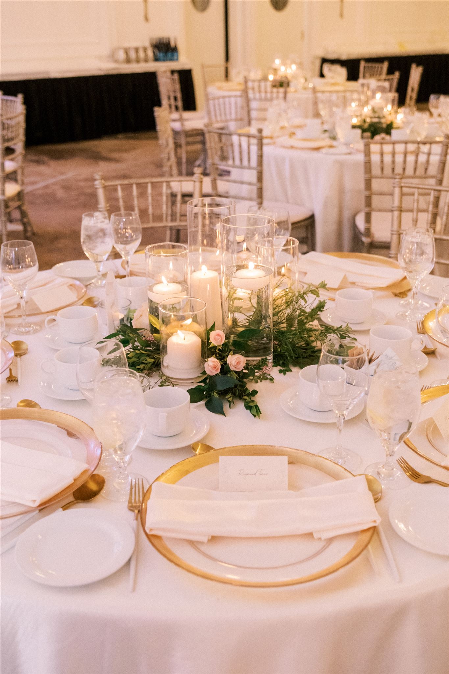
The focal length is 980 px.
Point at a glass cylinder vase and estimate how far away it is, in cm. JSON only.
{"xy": [248, 285], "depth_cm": 168.9}
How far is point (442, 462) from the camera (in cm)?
147.3
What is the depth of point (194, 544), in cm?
131.0
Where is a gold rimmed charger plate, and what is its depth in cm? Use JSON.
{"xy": [252, 451], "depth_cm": 147.4}
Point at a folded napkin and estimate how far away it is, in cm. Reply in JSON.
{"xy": [261, 510], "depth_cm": 133.8}
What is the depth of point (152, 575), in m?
1.275
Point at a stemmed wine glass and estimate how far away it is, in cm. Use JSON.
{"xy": [342, 389], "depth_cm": 146.6}
